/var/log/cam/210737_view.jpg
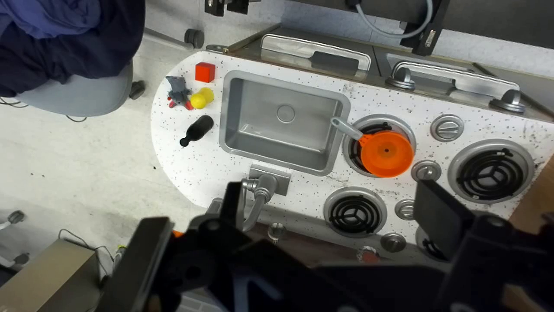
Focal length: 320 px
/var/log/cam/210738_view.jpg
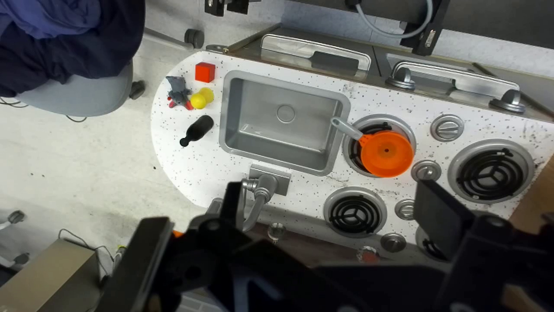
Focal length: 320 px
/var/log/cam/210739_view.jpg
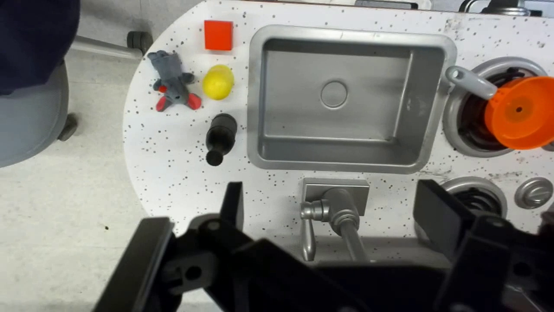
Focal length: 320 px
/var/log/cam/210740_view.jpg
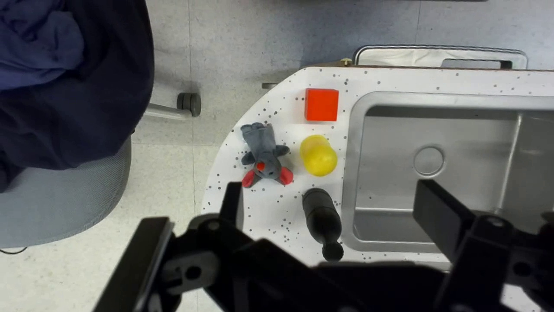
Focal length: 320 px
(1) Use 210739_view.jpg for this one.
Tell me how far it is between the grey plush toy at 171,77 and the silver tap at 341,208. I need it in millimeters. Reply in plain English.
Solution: Close to 254 millimeters.
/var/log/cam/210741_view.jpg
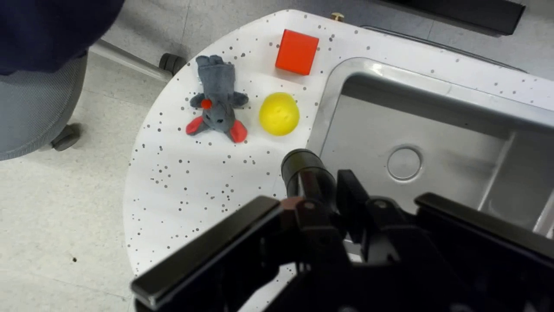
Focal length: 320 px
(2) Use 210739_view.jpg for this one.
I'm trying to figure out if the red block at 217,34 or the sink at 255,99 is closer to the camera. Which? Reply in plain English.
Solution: Closer: the red block
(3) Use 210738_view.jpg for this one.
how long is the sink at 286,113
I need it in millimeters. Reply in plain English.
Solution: 250 millimeters.
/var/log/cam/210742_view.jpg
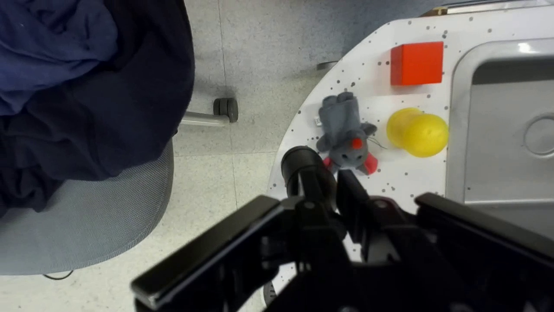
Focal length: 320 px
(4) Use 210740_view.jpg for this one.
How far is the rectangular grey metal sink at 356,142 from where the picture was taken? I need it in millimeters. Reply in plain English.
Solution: 337 millimeters.
